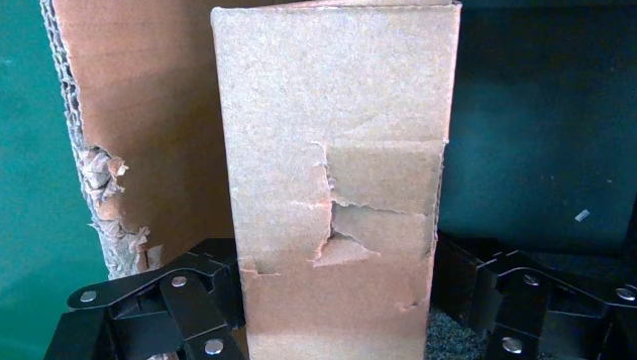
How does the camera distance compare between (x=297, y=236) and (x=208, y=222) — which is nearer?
(x=297, y=236)

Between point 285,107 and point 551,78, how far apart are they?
0.818ft

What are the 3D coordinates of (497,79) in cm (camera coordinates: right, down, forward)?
(12.3, -6.9, 30.6)

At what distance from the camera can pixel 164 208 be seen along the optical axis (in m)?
0.153

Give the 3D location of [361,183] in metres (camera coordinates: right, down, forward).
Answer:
(0.012, 0.001, 0.119)

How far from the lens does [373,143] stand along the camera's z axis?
0.116 m

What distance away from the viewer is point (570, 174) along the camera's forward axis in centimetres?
31.1

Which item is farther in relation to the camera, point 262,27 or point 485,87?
point 485,87

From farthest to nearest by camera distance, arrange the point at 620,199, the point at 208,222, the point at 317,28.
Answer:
the point at 620,199, the point at 208,222, the point at 317,28

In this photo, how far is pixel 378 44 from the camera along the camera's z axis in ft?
0.354

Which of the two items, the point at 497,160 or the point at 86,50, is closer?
the point at 86,50

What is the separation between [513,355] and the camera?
87 millimetres

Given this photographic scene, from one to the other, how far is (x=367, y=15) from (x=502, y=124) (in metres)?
0.240

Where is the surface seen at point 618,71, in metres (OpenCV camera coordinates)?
(0.191, -0.069, 0.284)

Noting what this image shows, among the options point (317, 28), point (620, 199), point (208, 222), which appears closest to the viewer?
point (317, 28)

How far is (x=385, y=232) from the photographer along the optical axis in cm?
12.4

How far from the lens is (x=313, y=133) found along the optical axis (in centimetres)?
11.6

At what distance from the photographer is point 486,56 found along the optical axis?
11.96 inches

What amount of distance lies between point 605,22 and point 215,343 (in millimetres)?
301

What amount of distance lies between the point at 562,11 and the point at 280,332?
26.6cm

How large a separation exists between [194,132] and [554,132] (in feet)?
0.826

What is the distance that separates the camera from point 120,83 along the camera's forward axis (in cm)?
13.0
